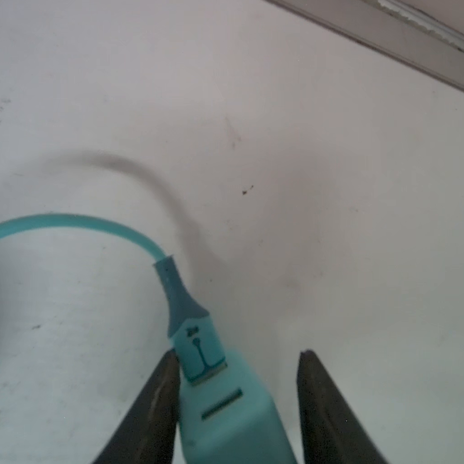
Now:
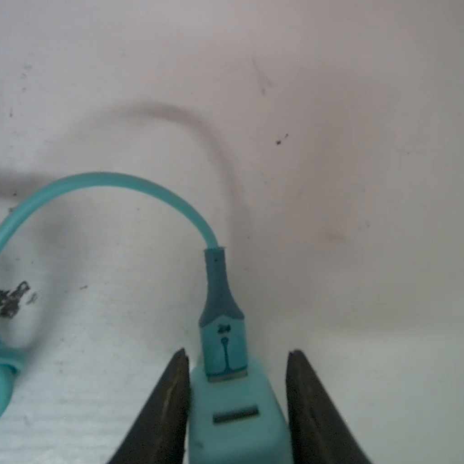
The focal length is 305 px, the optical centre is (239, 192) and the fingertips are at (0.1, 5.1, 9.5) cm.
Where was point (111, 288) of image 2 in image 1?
[66, 328]
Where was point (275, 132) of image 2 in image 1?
[242, 183]
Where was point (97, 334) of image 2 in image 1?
[44, 378]
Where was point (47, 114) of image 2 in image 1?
[20, 148]
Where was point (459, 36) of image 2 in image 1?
[398, 116]
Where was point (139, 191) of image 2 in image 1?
[103, 231]
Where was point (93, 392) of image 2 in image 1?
[32, 445]
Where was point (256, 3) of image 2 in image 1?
[229, 69]
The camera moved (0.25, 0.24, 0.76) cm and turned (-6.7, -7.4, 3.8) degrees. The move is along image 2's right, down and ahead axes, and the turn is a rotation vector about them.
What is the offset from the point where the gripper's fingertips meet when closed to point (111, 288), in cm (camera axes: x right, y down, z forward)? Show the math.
In image 1: (66, 328)
Lens distortion: small, but non-square pixels can throw off triangulation
Depth ~ 10.4 cm
Right of the camera ~ -4.3 cm
Down from the camera ~ 3.0 cm
Offset = (right, down, depth) - fingertips = (-4.3, 3.0, 10.4) - (0.1, 5.1, 9.5) = (-4.4, -2.1, 0.9) cm
Would closing now pinch that exact spot? no
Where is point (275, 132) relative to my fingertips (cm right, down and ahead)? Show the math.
In image 1: (242, 183)
Lens distortion: small, but non-square pixels can throw off triangulation
Depth ~ 11.3 cm
Right of the camera = (x - centre x) * depth / focal length = (275 - 239) * 11.3 / 305 = 1.3 cm
Down from the camera = (y - centre y) * depth / focal length = (132 - 192) * 11.3 / 305 = -2.2 cm
Offset = (right, down, depth) - fingertips = (1.3, -2.2, 11.3) - (0.1, 5.1, 9.5) = (1.2, -7.3, 1.8) cm
Would closing now pinch that exact spot? no
